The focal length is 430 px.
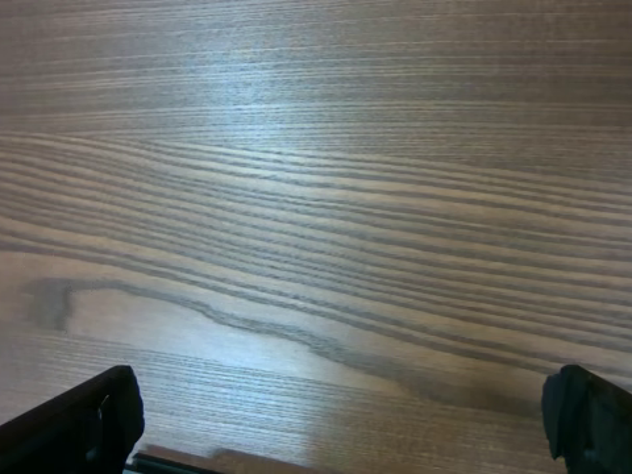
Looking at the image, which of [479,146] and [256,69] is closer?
[479,146]

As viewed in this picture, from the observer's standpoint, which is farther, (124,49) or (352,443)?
(124,49)

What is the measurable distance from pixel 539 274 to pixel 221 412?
9.49 inches

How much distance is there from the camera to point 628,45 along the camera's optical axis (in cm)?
21.9

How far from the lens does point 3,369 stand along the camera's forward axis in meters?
0.38

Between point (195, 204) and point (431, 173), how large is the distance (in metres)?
0.17

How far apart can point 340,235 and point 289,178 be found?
0.05 m

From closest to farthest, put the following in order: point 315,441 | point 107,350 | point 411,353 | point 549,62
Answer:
point 549,62 < point 411,353 < point 315,441 < point 107,350

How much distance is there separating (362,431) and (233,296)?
128 mm

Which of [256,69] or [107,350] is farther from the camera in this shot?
[107,350]

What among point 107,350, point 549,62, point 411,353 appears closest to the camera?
point 549,62

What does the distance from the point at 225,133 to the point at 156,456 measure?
0.25 m

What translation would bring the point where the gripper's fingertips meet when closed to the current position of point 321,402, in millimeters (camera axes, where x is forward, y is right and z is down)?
(200, -2, 80)

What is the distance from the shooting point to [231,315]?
0.31 metres

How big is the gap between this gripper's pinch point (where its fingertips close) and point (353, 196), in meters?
0.19

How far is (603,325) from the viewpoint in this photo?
236 mm

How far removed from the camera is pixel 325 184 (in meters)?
0.28

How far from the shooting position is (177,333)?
0.33 metres

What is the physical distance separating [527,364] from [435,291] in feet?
0.23

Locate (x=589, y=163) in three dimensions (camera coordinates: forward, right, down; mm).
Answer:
(230, 156, -42)

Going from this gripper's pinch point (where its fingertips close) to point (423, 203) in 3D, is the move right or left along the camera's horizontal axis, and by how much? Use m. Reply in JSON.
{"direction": "right", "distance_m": 0.060}

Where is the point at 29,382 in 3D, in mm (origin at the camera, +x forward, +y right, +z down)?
(374, -238, 122)

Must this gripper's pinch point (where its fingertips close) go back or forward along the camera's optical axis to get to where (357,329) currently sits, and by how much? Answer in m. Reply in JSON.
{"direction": "forward", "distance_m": 0.187}

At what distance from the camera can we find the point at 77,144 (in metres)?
0.34

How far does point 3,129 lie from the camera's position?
0.36 metres

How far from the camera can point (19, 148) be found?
354 millimetres

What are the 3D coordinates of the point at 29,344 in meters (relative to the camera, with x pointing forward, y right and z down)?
(0.370, -0.235, 0.089)
